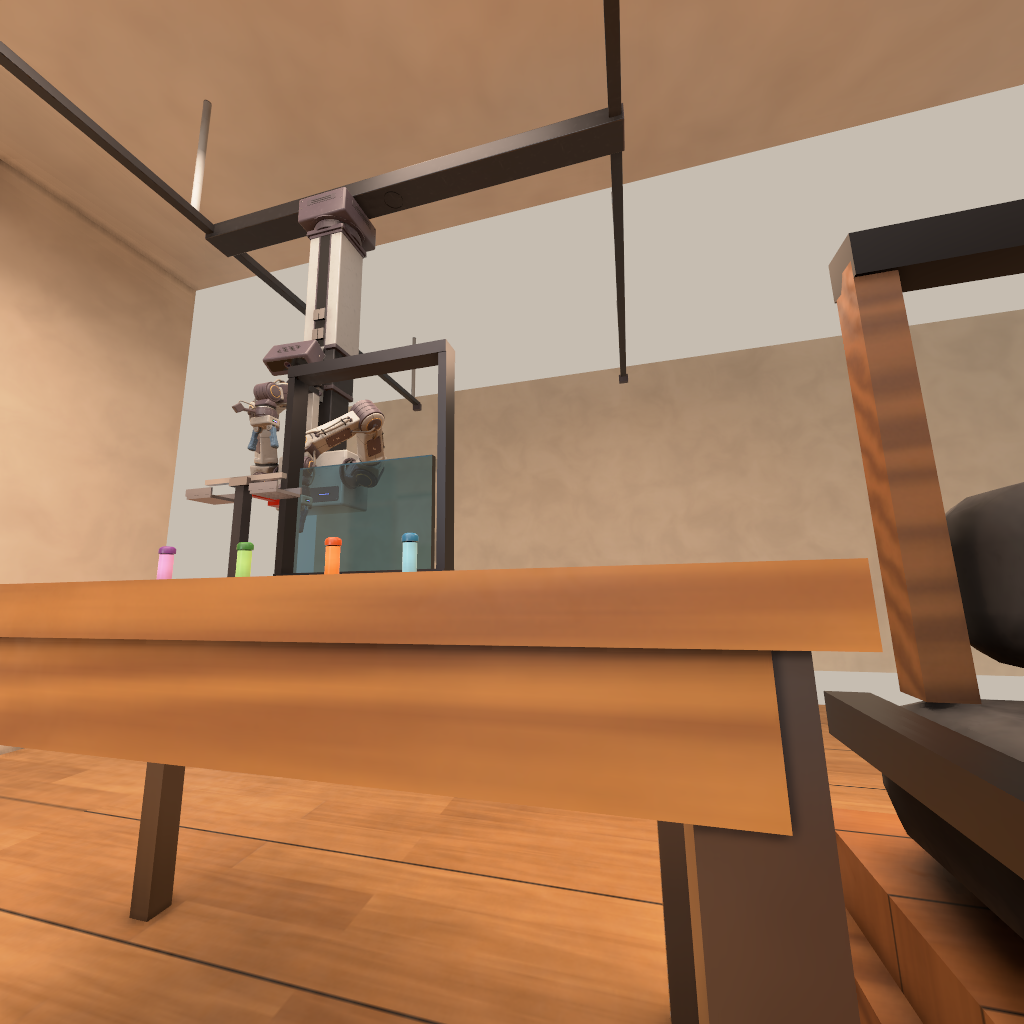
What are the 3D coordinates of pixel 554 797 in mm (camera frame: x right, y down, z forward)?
(21, 144, 217)

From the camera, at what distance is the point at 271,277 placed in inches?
89.28

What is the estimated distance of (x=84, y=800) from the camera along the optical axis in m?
1.712

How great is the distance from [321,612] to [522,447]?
4786 mm

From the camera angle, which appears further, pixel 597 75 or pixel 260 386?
pixel 597 75

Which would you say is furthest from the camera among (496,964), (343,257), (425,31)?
(425,31)

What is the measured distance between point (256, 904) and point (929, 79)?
166.23 inches

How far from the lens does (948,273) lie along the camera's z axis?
458 mm

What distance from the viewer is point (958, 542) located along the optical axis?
1.381ft

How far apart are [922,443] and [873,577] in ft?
14.902

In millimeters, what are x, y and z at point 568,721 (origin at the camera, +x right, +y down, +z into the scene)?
(29, 108, 221)

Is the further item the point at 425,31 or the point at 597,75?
the point at 597,75

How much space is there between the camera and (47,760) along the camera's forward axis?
2.133 metres

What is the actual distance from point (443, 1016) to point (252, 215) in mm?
2723

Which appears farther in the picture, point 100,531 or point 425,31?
point 100,531

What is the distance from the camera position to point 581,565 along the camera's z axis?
15.027ft

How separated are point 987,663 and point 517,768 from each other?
5.313m

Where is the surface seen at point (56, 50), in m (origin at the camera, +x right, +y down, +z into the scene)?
(-2.012, -2.039, 1.897)

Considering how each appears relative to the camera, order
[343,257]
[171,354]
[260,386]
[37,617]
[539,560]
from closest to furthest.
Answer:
[37,617], [260,386], [343,257], [171,354], [539,560]

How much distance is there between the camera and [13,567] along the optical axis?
7.585ft

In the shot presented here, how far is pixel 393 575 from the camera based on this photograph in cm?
24.9

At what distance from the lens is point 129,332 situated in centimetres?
293.9

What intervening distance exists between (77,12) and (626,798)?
10.749 ft
